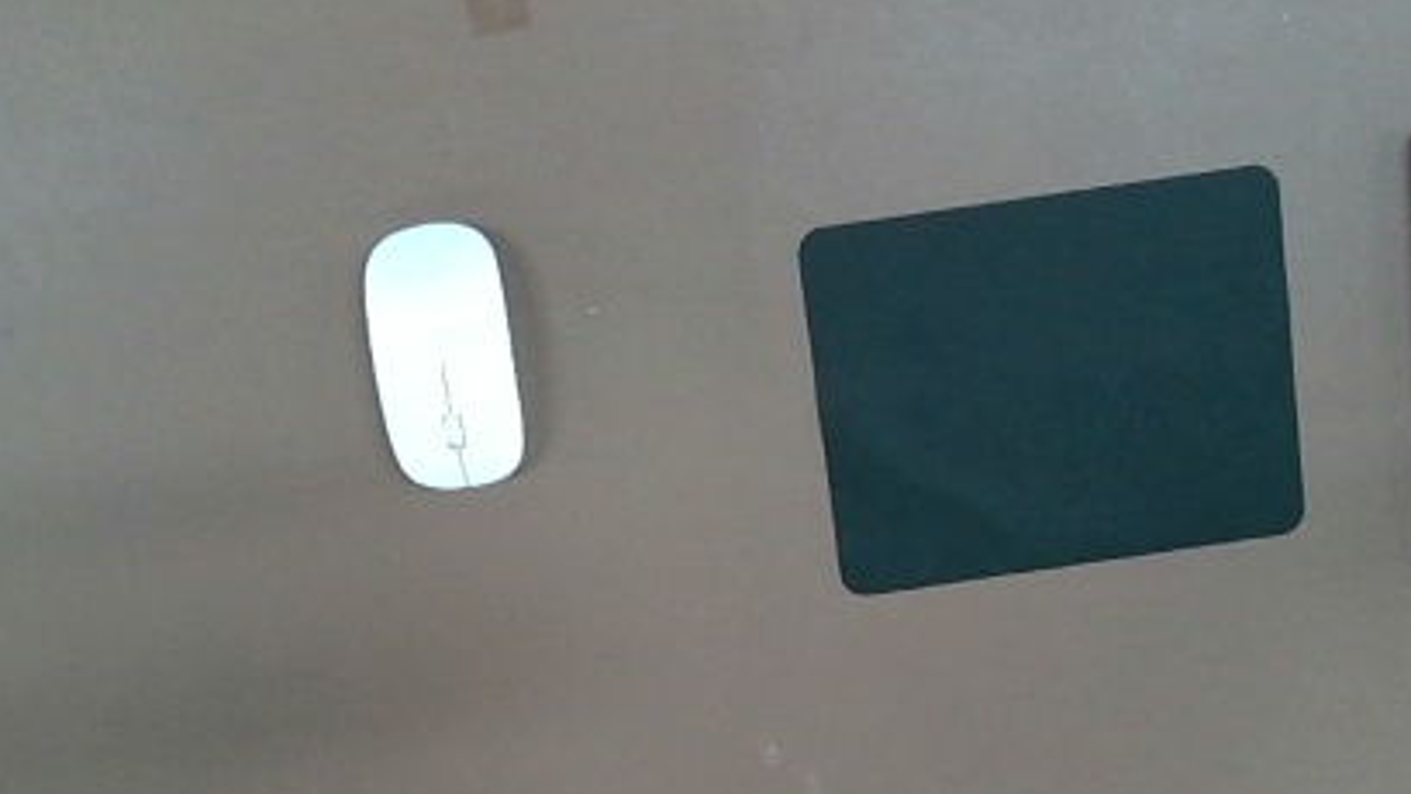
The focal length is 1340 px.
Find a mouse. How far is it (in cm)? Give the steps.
Pixel: (436, 319)
Opposite edges: (421, 227), (465, 489)
Apparent size = √((465 - 421)² + (489 - 227)²) = 266 px
Physical size ≈ 11.3 cm
Distance from the camera = focal length · physical size / apparent size = 1340 · 11.3 / 266 = 56.9 cm
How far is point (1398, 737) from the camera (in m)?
0.606
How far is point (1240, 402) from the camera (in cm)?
58.1
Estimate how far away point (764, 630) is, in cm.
59.4
